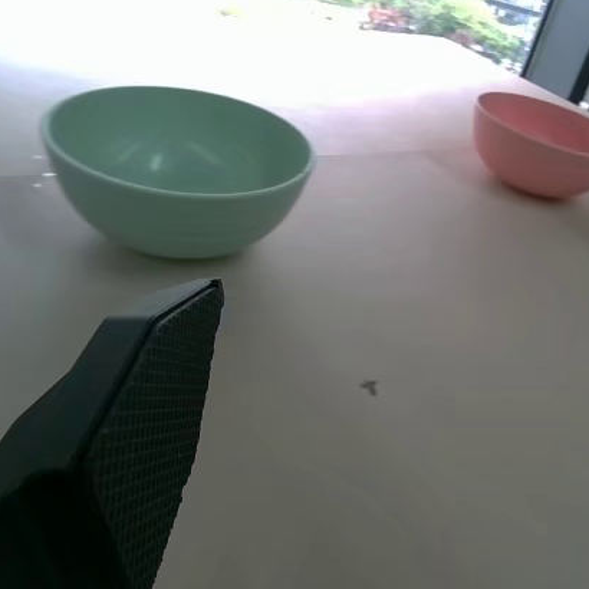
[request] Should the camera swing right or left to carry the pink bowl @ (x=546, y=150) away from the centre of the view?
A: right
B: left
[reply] B
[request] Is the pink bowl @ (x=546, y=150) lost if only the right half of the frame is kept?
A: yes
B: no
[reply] B
